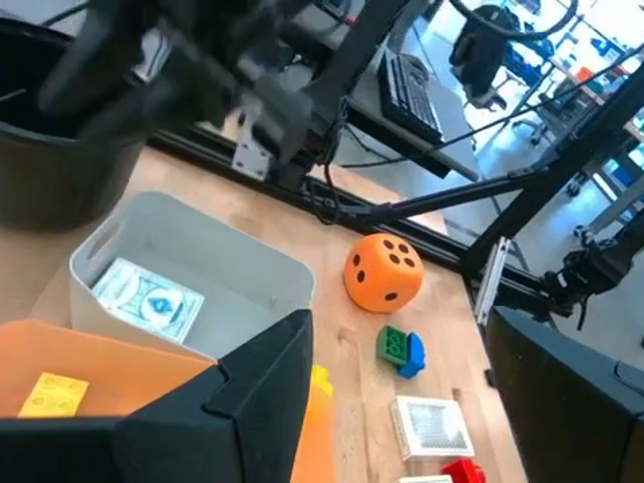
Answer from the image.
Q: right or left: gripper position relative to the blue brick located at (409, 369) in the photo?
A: left
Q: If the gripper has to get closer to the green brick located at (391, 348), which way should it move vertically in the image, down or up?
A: down
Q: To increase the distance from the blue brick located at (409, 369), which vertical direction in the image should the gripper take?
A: up
